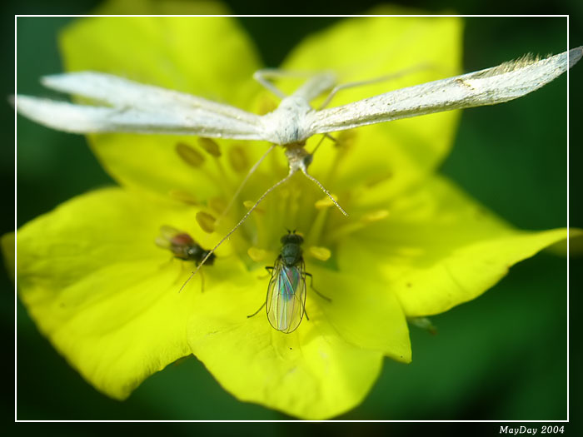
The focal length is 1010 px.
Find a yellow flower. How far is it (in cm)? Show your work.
Position in the image: (165, 188)
Opposite edges: (7, 250), (565, 230)
Apparent size = sqrt((565 - 7)^2 + (250 - 230)^2) = 558 px
Real size: about 2.1 cm
Depth = focal length * real size / apparent size = 1010 * 2.1 / 558 = 3.8 cm
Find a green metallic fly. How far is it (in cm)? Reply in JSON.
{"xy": [287, 286], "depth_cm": 3.6}
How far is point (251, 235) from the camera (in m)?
0.040
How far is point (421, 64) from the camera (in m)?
0.042
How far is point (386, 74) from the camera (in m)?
0.043
